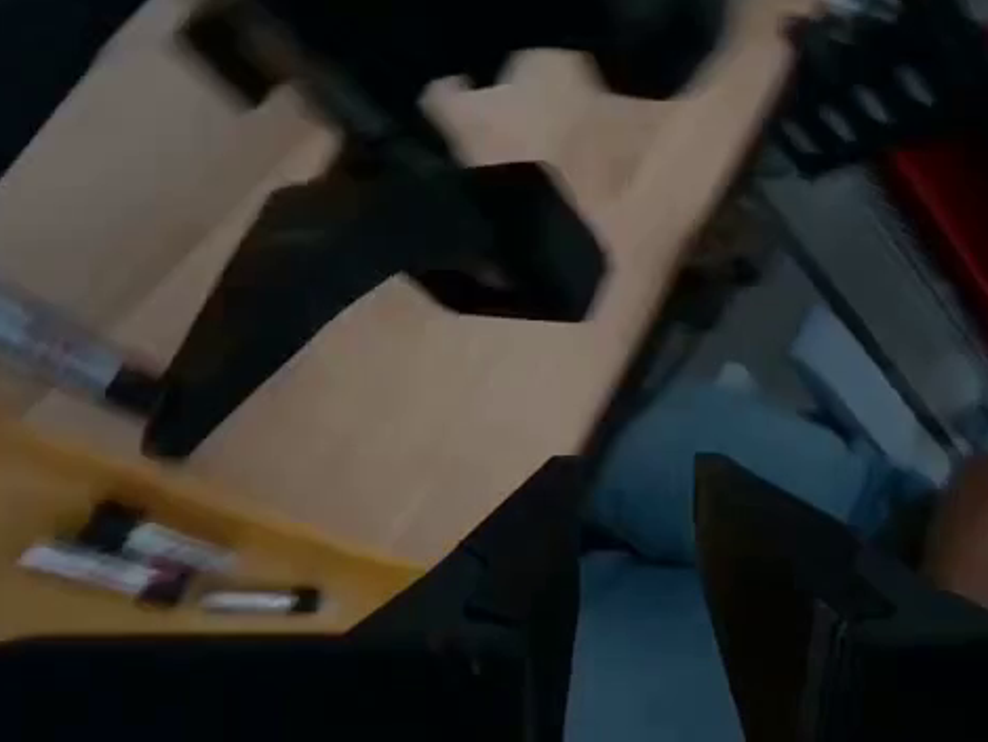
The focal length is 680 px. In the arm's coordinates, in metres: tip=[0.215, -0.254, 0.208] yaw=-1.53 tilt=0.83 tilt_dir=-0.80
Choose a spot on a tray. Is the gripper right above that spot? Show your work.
Tray: at (13, 509)
Going straight down, the gripper lands at: (257, 485)
Error right in the image ≈ -0.076 m
Error up in the image ≈ -0.007 m
Image right, in the arm's axes = (cos(yaw), sin(yaw)) = (cos(-1.53), sin(-1.53)) = (0.041, -0.999)
Image up, in the arm's axes = (-sin(yaw), cos(yaw)) = (0.999, 0.041)
Move = error right * image right + error up * image up = -0.076 * (0.041, -0.999) + (-0.007) * (0.999, 0.041) = (-0.010, 0.076) m
Target = tip + move = (0.215, -0.254) + (-0.010, 0.076) = (0.205, -0.178) m
Length of the move = sqrt((-0.010)^2 + 0.076^2) = 0.077 m
Lined up (within 0.02 m)? 0.077 >= 0.02, so no
